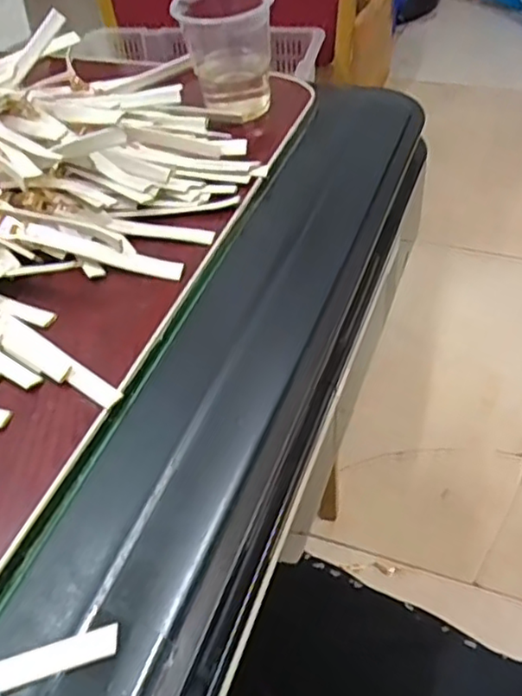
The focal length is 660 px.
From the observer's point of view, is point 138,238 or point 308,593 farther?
point 308,593

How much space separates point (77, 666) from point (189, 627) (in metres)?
0.042

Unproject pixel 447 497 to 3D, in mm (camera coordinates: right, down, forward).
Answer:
(325, 261, 1135)

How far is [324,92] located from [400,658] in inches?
15.93

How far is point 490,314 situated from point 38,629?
125.8 cm

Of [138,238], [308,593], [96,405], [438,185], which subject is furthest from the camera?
[438,185]

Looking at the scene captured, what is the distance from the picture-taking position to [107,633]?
24.4 centimetres

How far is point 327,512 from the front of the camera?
3.583 feet

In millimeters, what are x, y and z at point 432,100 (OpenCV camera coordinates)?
(483, -695, 1831)

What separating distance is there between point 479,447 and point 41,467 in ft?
3.352

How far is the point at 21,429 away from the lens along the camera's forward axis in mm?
306

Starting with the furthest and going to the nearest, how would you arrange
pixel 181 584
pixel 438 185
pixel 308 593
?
1. pixel 438 185
2. pixel 308 593
3. pixel 181 584

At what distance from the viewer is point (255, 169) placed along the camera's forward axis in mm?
425

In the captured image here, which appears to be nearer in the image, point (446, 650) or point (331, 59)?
point (446, 650)

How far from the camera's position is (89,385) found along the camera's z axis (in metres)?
0.318

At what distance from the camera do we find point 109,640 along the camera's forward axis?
0.797 feet

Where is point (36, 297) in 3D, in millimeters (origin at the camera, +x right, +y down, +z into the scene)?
(-123, -28, 365)

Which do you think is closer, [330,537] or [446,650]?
[446,650]

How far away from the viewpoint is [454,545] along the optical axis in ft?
3.542

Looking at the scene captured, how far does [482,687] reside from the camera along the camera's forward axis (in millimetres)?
386

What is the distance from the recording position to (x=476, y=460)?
3.821ft

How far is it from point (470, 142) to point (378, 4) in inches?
20.52

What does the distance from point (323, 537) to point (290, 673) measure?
64.9 centimetres
